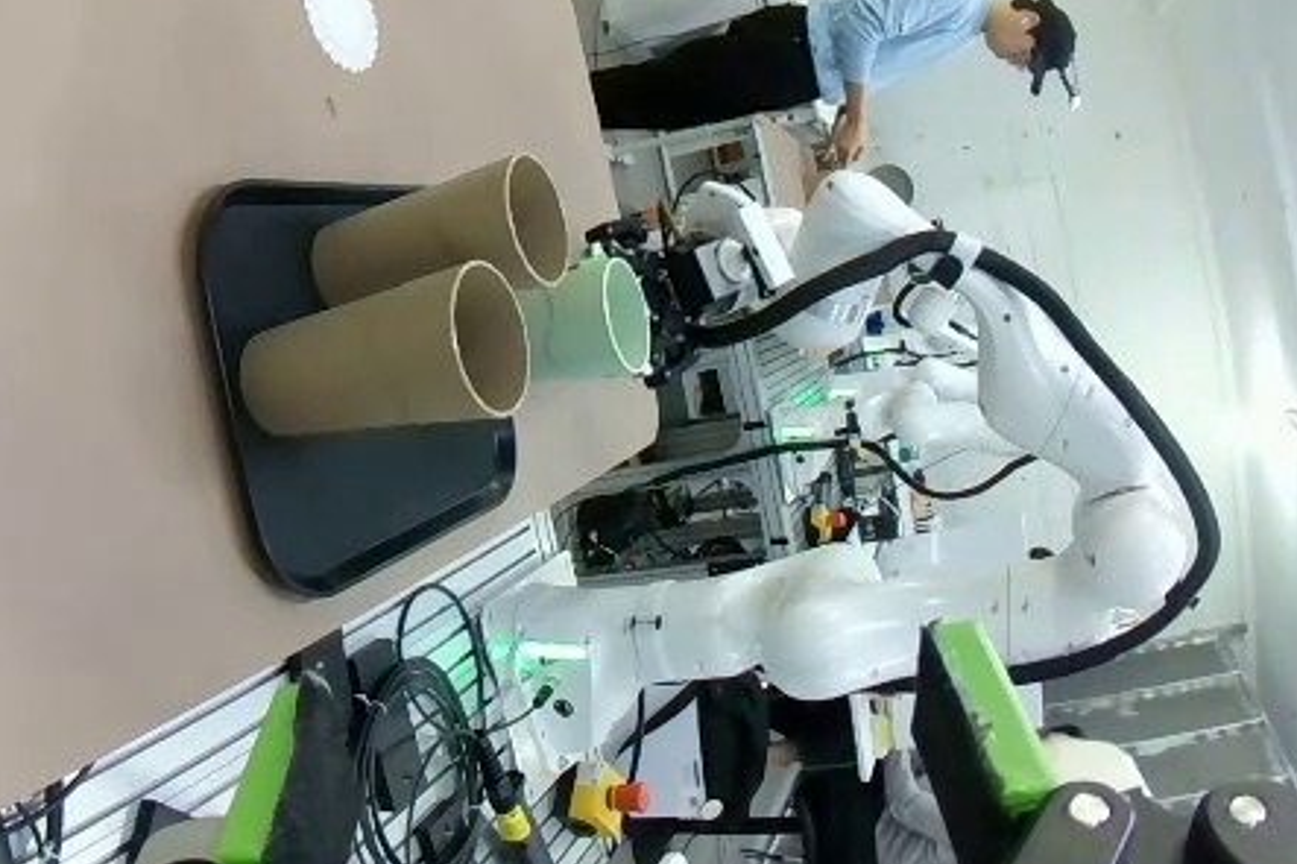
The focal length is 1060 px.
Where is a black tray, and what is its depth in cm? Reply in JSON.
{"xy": [355, 502], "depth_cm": 69.8}
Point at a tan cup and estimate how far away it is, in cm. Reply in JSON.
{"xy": [425, 349], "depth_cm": 54.9}
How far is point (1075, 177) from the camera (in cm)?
473.5
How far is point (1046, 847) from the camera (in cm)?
8.0
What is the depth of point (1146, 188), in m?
4.591
